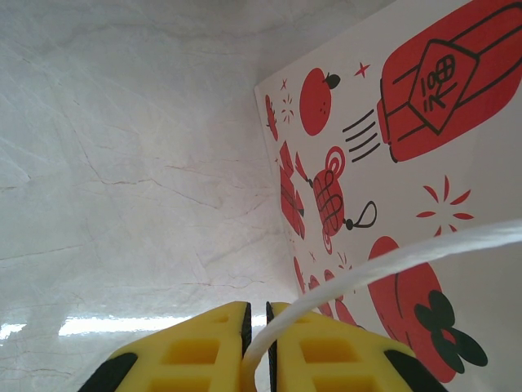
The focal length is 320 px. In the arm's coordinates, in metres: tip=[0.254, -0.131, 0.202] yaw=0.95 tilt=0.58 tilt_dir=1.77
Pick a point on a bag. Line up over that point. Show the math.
Bag: pixel (424, 163)
Going straight down, the gripper lands at: (165, 233)
Error right in the picture ≈ 0.065 m
Error up in the picture ≈ 0.045 m
Picture right, in the arm's axes = (cos(yaw), sin(yaw)) = (cos(0.95), sin(0.95)) = (0.582, 0.813)
Picture up, in the arm's axes = (-sin(yaw), cos(yaw)) = (-0.813, 0.582)
Move = error right · picture right + error up · picture up = 0.065 · (0.582, 0.813) + 0.045 · (-0.813, 0.582) = (0.001, 0.079) m
Goal = tip + move = (0.254, -0.131) + (0.001, 0.079) = (0.255, -0.052) m
Length of the move = √(0.001² + 0.079²) = 0.079 m
Lined up before the move (within 0.02 m)? 0.079 ≥ 0.02, so no
